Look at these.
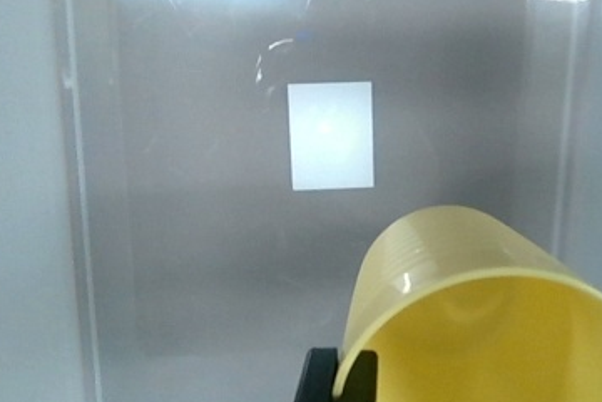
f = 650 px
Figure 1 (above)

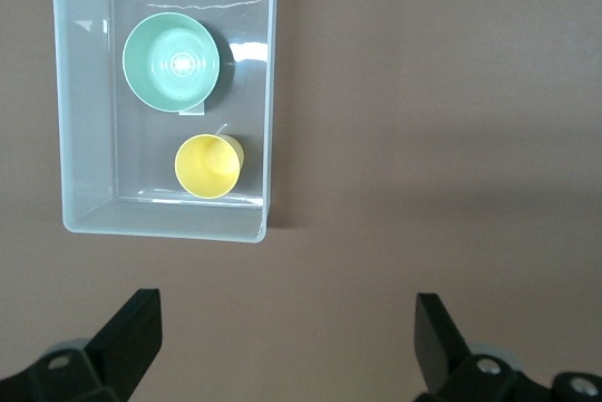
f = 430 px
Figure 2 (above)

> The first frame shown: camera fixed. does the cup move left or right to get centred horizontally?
Left
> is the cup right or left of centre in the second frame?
Left
